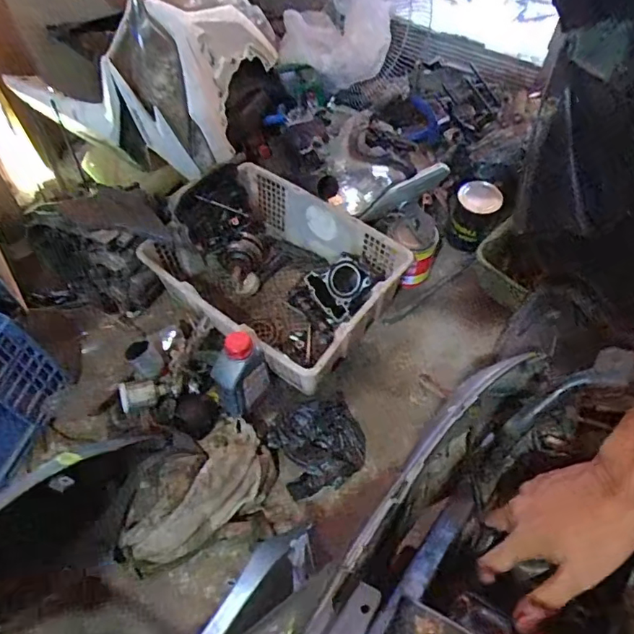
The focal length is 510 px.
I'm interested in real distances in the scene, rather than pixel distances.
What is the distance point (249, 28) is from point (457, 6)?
0.787 m

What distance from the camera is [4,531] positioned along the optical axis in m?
0.834

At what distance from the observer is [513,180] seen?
1157 mm

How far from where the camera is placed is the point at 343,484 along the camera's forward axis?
94.4 cm

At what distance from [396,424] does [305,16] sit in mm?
1095

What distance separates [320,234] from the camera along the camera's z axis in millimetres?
1179

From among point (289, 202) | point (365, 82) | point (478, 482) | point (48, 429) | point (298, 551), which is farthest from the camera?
point (365, 82)

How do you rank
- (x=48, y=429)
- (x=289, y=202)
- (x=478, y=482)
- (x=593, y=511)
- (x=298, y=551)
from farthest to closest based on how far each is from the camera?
(x=289, y=202), (x=48, y=429), (x=298, y=551), (x=478, y=482), (x=593, y=511)

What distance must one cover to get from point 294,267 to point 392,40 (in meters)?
0.601

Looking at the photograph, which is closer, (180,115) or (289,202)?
(180,115)

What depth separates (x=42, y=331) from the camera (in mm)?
1063

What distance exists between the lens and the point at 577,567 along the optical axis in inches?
15.78

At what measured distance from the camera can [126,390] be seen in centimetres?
96.5

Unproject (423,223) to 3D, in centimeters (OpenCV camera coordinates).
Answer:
(23.9, -21.0, 114.7)

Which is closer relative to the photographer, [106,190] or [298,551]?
[298,551]

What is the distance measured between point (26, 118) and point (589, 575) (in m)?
1.336

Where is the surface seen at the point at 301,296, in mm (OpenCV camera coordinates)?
(-35, -47, 1161)

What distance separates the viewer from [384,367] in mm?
1094

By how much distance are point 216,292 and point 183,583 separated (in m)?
0.592

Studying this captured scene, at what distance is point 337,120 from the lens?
1373 mm

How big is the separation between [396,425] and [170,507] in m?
0.447

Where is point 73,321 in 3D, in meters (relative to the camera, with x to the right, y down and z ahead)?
(-0.515, 0.010, 1.081)
